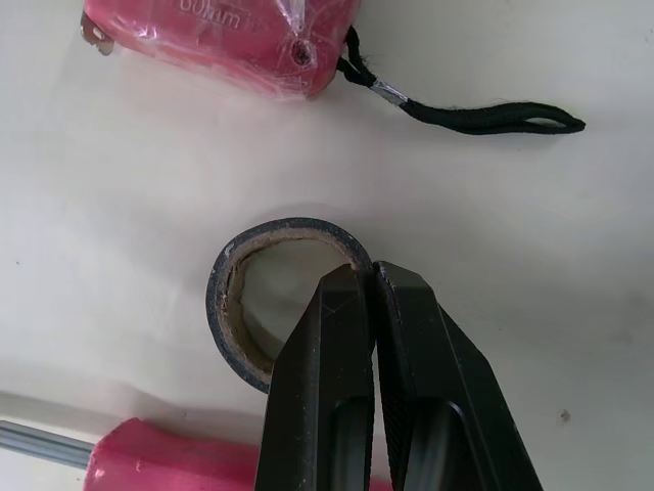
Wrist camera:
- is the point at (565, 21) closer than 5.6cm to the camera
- no
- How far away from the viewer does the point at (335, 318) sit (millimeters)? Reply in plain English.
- The point at (335, 318) lies at roughly 74mm from the camera.
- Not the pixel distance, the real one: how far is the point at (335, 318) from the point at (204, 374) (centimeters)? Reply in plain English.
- Straight-line distance, the point at (335, 318) to the point at (204, 374): 4.9cm.
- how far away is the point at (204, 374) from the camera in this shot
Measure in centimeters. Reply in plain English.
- From where the picture was taken, the point at (204, 374) is about 10.3cm away.
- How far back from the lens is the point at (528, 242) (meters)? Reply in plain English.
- From where the picture was taken, the point at (528, 242) is about 0.101m away.
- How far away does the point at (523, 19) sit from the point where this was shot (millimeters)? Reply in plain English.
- The camera sees the point at (523, 19) at a depth of 100mm.
